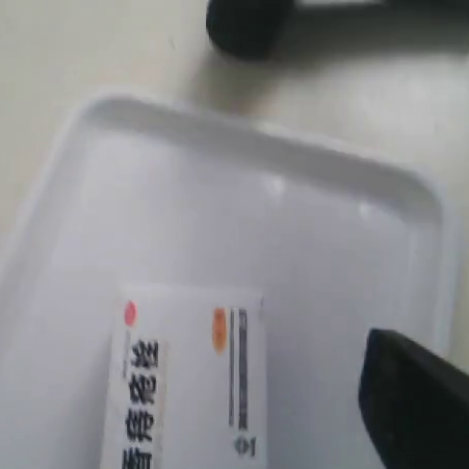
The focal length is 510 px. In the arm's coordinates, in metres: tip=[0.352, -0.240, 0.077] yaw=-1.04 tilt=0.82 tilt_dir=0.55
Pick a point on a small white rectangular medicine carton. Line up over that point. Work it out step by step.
Small white rectangular medicine carton: pixel (185, 395)
Spot straight below the gripper: (170, 397)
Gap right in the image ~ 0.004 m
Gap up in the image ~ 0.001 m
Image right, in the arm's axes = (cos(yaw), sin(yaw)) = (cos(-1.04), sin(-1.04)) = (0.506, -0.862)
Image up, in the arm's axes = (-sin(yaw), cos(yaw)) = (0.862, 0.506)
Move = gap right * image right + gap up * image up = 0.004 * (0.506, -0.862) + 0.001 * (0.862, 0.506) = (0.003, -0.003) m
New position = tip + move = (0.352, -0.240) + (0.003, -0.003) = (0.355, -0.243) m
Distance to move = sqrt(0.003**2 + (-0.003)**2) = 0.004 m
Lined up before moving (within 0.02 m)? 0.004 < 0.02, so yes
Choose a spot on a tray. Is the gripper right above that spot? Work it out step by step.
Tray: pixel (414, 239)
Spot straight below the gripper: (170, 397)
Gap right in the image ~ 0.110 m
Gap up in the image ~ 0.075 m
Image right, in the arm's axes = (cos(yaw), sin(yaw)) = (cos(-1.04), sin(-1.04)) = (0.506, -0.862)
Image up, in the arm's axes = (-sin(yaw), cos(yaw)) = (0.862, 0.506)
Move = gap right * image right + gap up * image up = 0.110 * (0.506, -0.862) + 0.075 * (0.862, 0.506) = (0.120, -0.057) m
New position = tip + move = (0.352, -0.240) + (0.120, -0.057) = (0.472, -0.297) m
Distance to move = sqrt(0.120**2 + (-0.057)**2) = 0.133 m
Lined up (within 0.02 m)? 0.133 >= 0.02, so no
